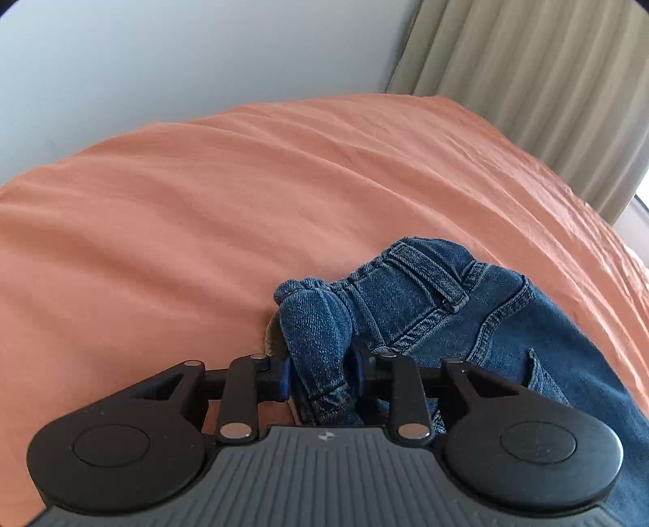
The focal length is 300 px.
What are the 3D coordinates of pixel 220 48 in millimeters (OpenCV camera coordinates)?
(-323, -682, 698)

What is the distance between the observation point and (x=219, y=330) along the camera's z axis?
149 millimetres

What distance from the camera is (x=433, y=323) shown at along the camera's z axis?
15.4 cm

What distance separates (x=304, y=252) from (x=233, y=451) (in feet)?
0.491

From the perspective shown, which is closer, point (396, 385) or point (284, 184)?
point (396, 385)

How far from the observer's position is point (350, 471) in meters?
0.050

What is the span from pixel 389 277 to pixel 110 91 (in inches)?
33.15

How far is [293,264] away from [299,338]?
2.76 inches

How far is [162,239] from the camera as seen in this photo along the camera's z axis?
17.6 cm

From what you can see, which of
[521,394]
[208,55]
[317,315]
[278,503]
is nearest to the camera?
[278,503]

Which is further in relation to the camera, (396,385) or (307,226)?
(307,226)

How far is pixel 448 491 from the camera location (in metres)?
0.042

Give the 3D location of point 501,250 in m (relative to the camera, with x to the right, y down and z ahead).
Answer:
(0.165, -0.020, 0.252)

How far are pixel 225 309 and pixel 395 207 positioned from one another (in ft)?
0.521

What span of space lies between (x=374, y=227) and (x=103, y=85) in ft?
2.613

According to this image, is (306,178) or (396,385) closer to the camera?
(396,385)

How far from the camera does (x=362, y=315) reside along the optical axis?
15.5cm

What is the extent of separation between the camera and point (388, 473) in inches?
1.92

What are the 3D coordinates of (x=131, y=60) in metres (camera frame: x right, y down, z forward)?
(-0.504, -0.549, 0.516)

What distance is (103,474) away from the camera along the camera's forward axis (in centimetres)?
3.8

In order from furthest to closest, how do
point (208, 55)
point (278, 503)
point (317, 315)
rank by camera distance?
point (208, 55) → point (317, 315) → point (278, 503)

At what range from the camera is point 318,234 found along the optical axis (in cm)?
21.0

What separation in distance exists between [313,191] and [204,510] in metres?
0.229
